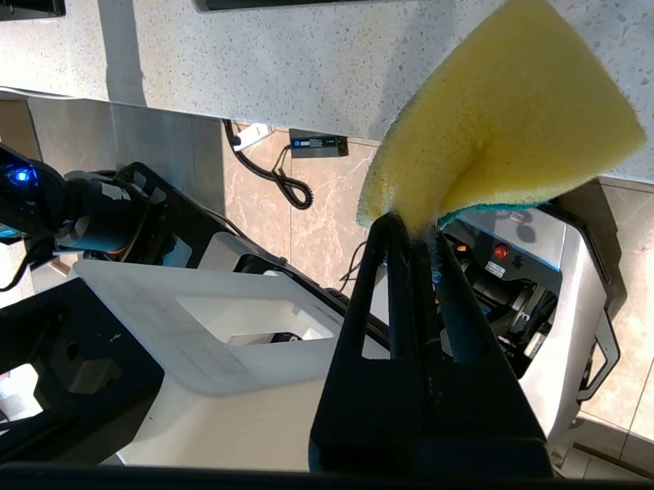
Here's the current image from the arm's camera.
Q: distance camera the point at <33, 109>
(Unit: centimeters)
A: Around 313.0 cm.
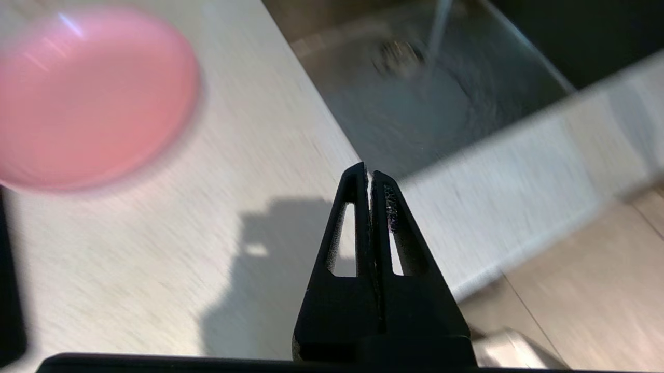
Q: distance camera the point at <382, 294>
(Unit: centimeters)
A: Around 8.1 cm.
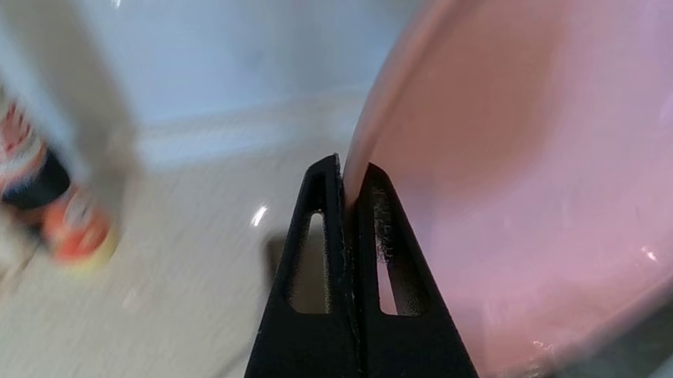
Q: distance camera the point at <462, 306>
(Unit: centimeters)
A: Around 19.6 cm.
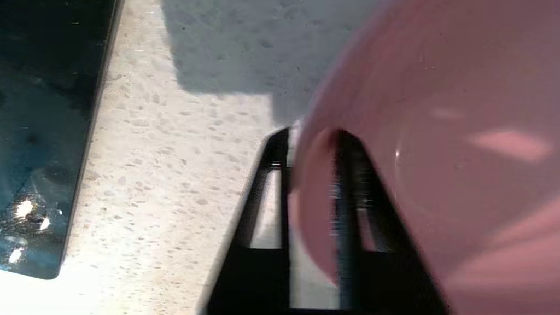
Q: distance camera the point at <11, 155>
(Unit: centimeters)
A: Around 13.0 cm.
